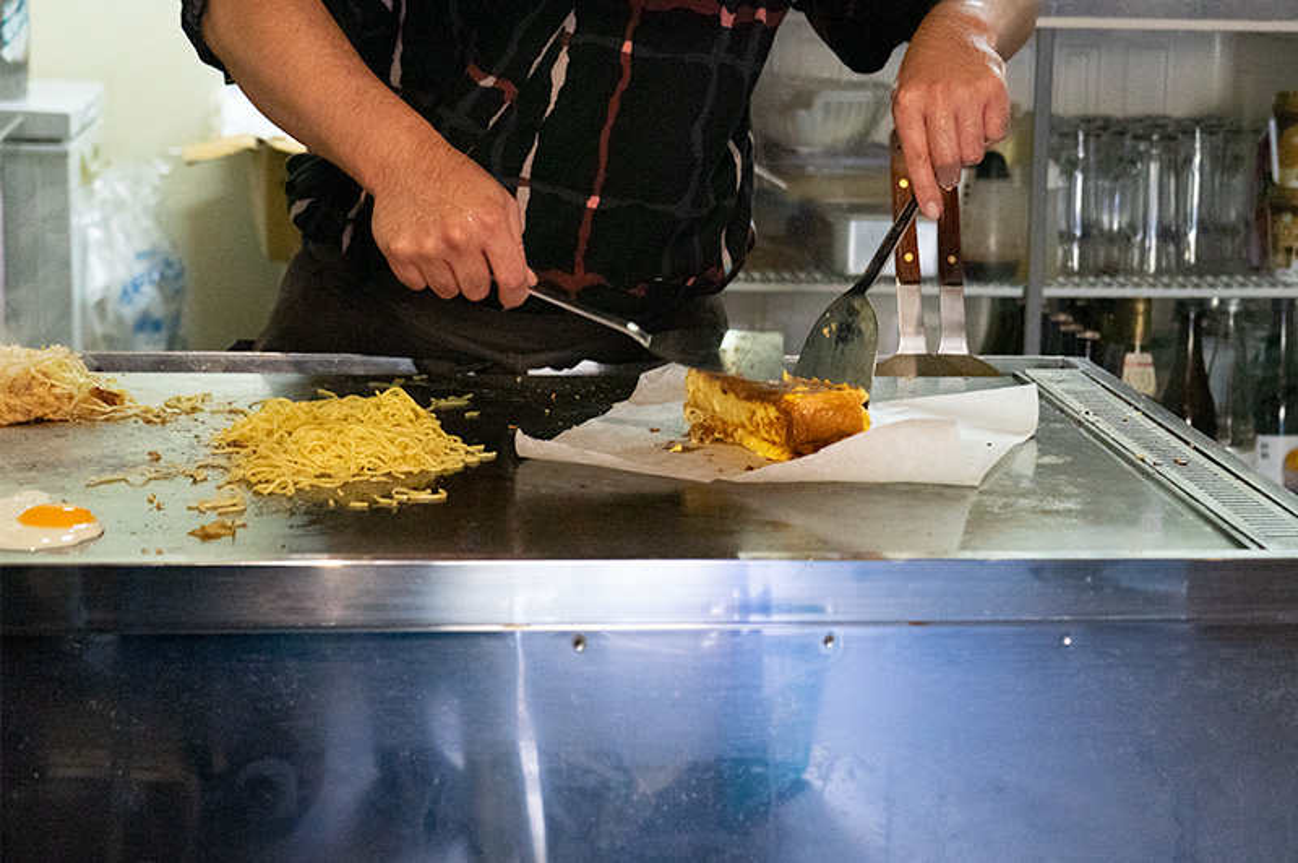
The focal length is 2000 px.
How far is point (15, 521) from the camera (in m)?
1.030
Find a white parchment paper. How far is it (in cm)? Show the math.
Pixel: (855, 458)
Opposite edges: (515, 443), (1035, 429)
Size in pixels = sqrt((1035 - 515)^2 + (443 - 429)^2) = 520 px
True size: about 31.1 cm
Depth = focal length * true size / size in pixels = 2000 * 31.1 / 520 = 119.6 cm
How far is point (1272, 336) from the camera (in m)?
2.420
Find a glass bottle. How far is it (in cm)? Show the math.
Pixel: (1233, 382)
Opposite edges: (1230, 299), (1240, 455)
Size in pixels = sqrt((1240 - 1230)^2 + (455 - 299)^2) = 156 px
True size: about 18.8 cm
Depth = focal length * true size / size in pixels = 2000 * 18.8 / 156 = 241.0 cm
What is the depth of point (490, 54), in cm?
145.5
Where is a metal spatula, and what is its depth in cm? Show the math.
Pixel: (912, 300)
Opposite edges: (896, 135), (938, 375)
Size in pixels = sqrt((938 - 896)^2 + (375 - 135)^2) = 244 px
True size: about 17.5 cm
Depth = focal length * true size / size in pixels = 2000 * 17.5 / 244 = 143.4 cm
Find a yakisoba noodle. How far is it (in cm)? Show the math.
Pixel: (341, 442)
Opposite edges: (218, 448), (494, 455)
Size in pixels = sqrt((494 - 218)^2 + (455 - 448)^2) = 276 px
True size: about 16.2 cm
Depth = focal length * true size / size in pixels = 2000 * 16.2 / 276 = 117.4 cm
